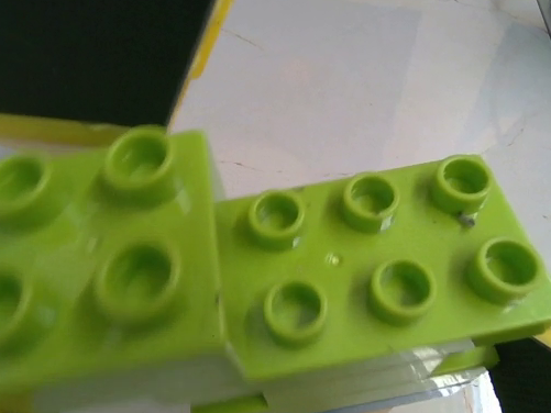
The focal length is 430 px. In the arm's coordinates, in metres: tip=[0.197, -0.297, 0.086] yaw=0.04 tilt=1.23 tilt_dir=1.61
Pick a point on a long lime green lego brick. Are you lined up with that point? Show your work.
Long lime green lego brick: at (373, 265)
Going straight down, the gripper lands at: (279, 345)
Error right in the picture: about 0.014 m
Error up in the picture: about -0.004 m
Picture right, in the arm's axes = (cos(yaw), sin(yaw)) = (cos(0.04), sin(0.04)) = (0.999, 0.040)
Picture up, in the arm's axes = (-sin(yaw), cos(yaw)) = (-0.040, 0.999)
Move = error right * picture right + error up * picture up = 0.014 * (0.999, 0.040) + (-0.004) * (-0.040, 0.999) = (0.014, -0.003) m
Goal = tip + move = (0.197, -0.297) + (0.014, -0.003) = (0.211, -0.300) m
Length of the move = sqrt(0.014^2 + (-0.003)^2) = 0.014 m
Lined up (within 0.02 m)? 0.014 < 0.02, so yes
